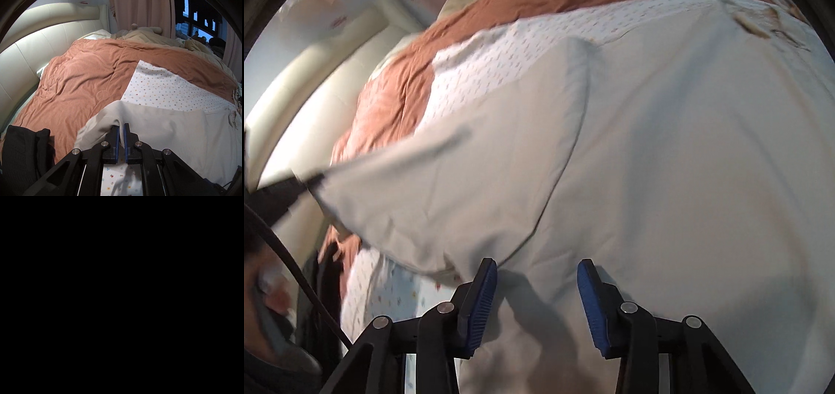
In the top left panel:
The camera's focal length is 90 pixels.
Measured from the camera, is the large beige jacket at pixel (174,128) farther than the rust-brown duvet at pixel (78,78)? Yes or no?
No
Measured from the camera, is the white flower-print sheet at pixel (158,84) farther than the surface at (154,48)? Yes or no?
No
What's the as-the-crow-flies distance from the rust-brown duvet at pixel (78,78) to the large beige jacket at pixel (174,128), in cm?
43.3 centimetres
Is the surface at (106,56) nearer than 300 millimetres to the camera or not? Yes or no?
No
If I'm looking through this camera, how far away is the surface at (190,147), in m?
0.228 metres
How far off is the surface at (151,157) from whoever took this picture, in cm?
6.4 centimetres
